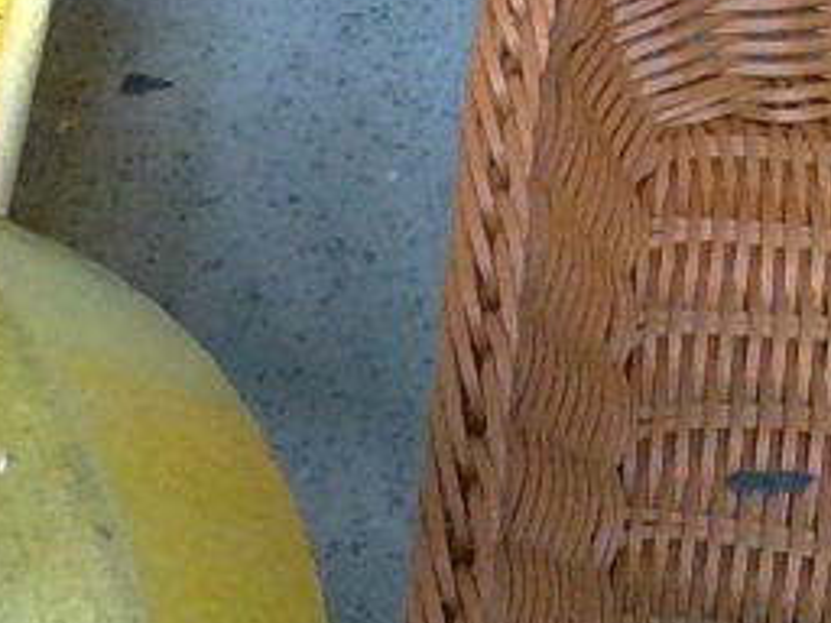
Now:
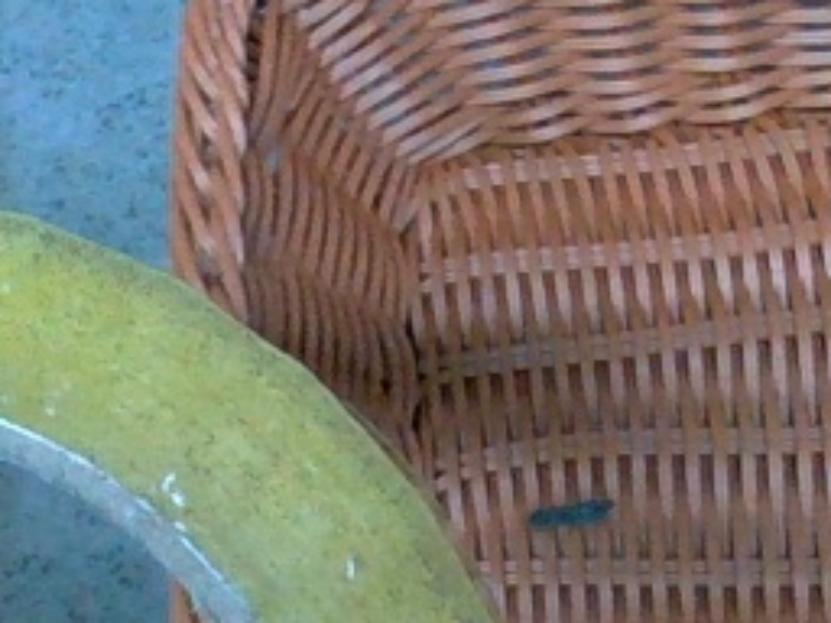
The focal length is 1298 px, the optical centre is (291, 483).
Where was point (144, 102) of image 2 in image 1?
[386, 17]
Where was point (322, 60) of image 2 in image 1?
[611, 0]
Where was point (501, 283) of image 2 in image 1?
[730, 251]
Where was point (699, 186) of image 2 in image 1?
out of view
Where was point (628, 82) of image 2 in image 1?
out of view
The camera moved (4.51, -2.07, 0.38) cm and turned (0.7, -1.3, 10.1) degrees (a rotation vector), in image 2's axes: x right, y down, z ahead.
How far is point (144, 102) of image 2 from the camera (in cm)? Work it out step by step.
Same point in image 1: (386, 17)
Lens distortion: small
With the camera's turn undone = (386, 17) rotated by (-0.7, 1.3, -10.1) degrees = (333, 22)
Parallax in x = 333 - 144 = 189 px
Pixels from centre = 333 - 291 = 42 px
Depth = (focal length * move right - pixels from centre * move ahead) / parallax = (1298 * 4.51 - 42 * 0.38) / 189 = (5853.98 - 15.96) / 189 = 5838.02 / 189 = 30.9 cm
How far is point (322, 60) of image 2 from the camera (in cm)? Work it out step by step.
Same point in image 1: (611, 0)
Lens distortion: small
With the camera's turn undone = (611, 0) rotated by (-0.7, 1.3, -10.1) degrees = (552, -36)
Parallax in x = 552 - 322 = 230 px
Pixels from centre = 552 - 291 = 261 px
Depth = (focal length * move right - pixels from centre * move ahead) / parallax = (1298 * 4.51 - 261 * 0.38) / 230 = (5853.98 - 99.18) / 230 = 5754.8 / 230 = 25.0 cm
